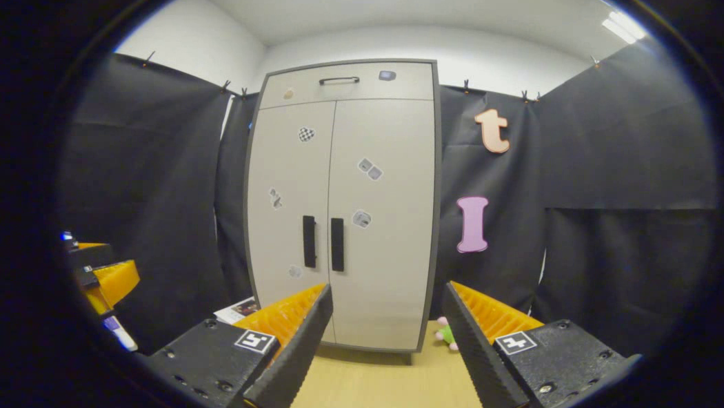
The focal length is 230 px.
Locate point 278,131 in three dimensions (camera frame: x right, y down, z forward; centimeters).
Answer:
(-24.4, -23.1, 56.8)

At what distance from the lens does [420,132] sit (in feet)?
1.646

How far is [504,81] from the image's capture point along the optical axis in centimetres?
100.5

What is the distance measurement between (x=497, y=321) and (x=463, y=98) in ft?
4.390

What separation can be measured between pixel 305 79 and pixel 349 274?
2.145 feet

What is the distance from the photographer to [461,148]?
1.016 meters

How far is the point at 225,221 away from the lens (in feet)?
3.530

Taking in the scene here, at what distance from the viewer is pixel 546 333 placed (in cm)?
5.4

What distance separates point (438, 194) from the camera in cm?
49.5

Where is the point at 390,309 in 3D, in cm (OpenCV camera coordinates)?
(7.0, 32.6, 53.4)

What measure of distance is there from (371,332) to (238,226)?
92.5cm

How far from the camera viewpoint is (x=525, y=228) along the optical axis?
94.1 centimetres

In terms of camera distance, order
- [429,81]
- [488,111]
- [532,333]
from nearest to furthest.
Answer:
[532,333] < [429,81] < [488,111]

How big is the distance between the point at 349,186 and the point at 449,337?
2.541 ft

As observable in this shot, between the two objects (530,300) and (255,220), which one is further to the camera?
(530,300)

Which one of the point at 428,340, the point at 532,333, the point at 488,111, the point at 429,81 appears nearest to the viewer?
the point at 532,333

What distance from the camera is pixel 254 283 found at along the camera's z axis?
0.598 metres

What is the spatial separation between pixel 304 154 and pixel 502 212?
998mm

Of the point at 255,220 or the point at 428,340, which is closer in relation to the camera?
the point at 255,220

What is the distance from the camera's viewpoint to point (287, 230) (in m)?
0.565

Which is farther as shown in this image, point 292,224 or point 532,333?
point 292,224

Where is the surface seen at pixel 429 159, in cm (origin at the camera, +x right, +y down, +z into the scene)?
(16.0, -12.0, 49.7)

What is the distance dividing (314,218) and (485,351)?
1.705 ft
